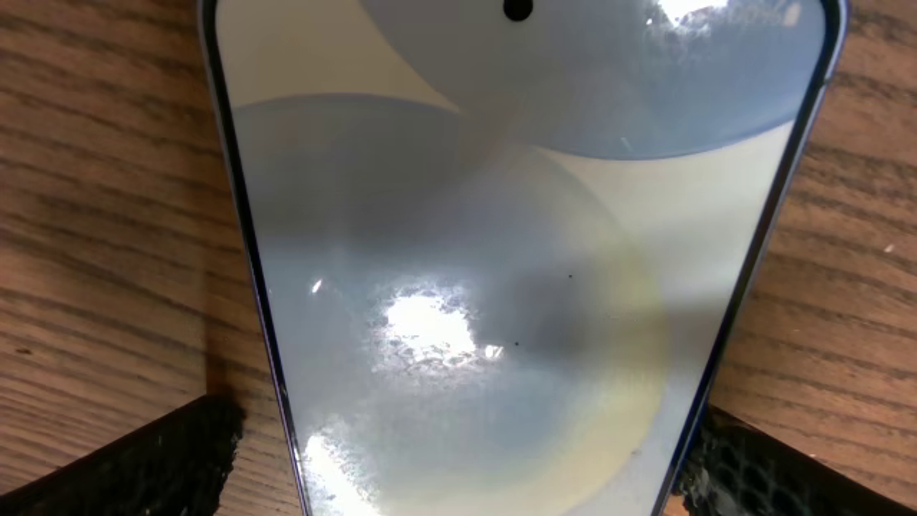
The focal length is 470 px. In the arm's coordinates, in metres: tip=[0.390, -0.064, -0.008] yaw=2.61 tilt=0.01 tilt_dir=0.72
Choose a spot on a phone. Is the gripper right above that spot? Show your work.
Phone: at (510, 159)
Spot straight below the gripper: (455, 423)
Offset right in the image ≈ 0.007 m
Offset up in the image ≈ 0.057 m
Image right, in the arm's axes = (cos(yaw), sin(yaw)) = (cos(2.61), sin(2.61)) = (-0.862, 0.507)
Image up, in the arm's axes = (-sin(yaw), cos(yaw)) = (-0.507, -0.862)
Move = offset right * image right + offset up * image up = 0.007 * (-0.862, 0.507) + 0.057 * (-0.507, -0.862) = (-0.035, -0.046) m
Target = tip + move = (0.390, -0.064) + (-0.035, -0.046) = (0.355, -0.110) m
Length of the move = sqrt((-0.035)^2 + (-0.046)^2) = 0.058 m
Lined up (within 0.02 m)? 0.058 >= 0.02, so no
